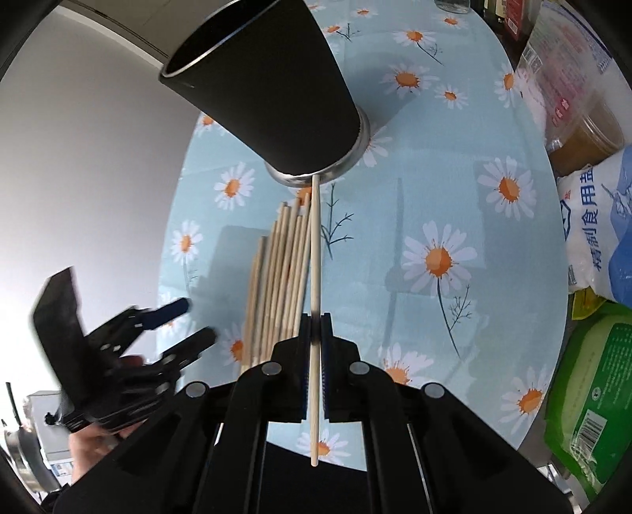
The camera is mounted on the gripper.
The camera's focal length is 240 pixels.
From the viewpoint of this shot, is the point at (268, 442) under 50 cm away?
Yes
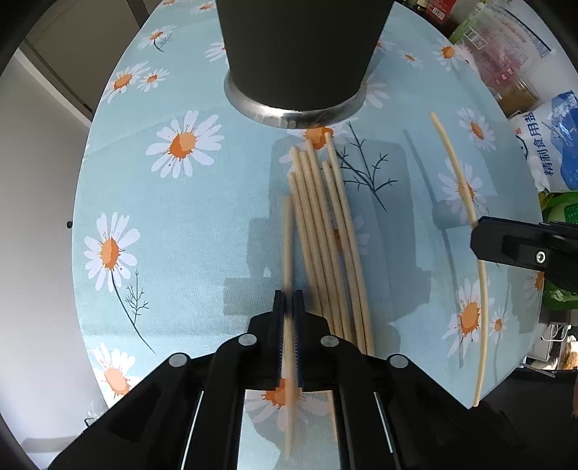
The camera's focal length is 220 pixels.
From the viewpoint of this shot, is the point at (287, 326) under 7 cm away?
No
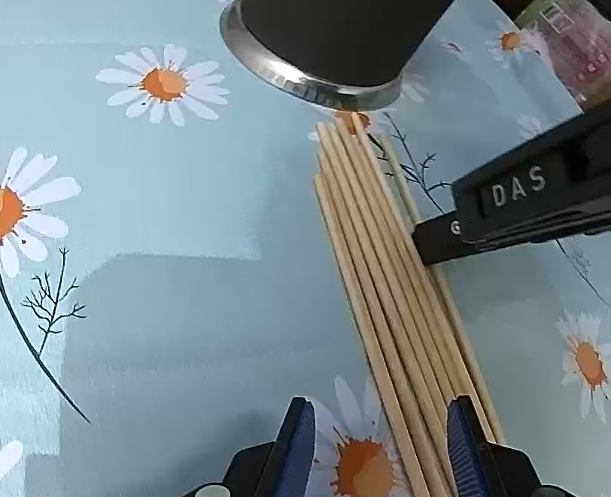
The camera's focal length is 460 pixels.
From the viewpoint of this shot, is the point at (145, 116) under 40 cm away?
Yes
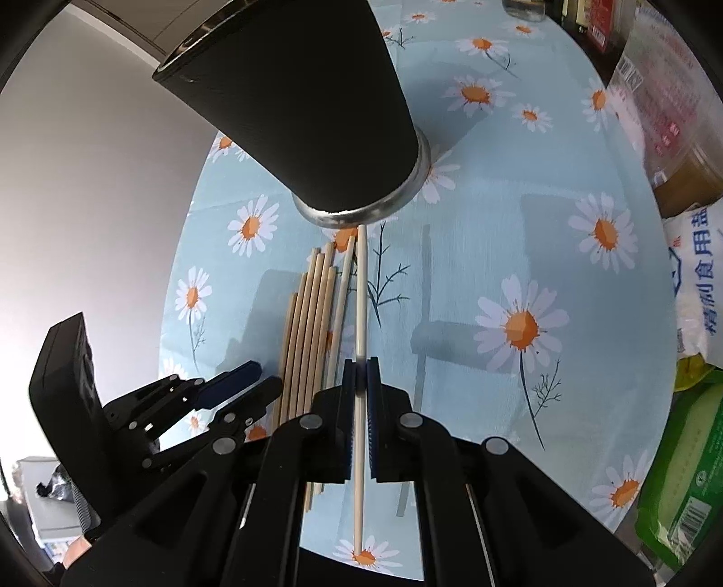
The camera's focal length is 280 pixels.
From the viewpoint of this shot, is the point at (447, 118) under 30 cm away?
Yes
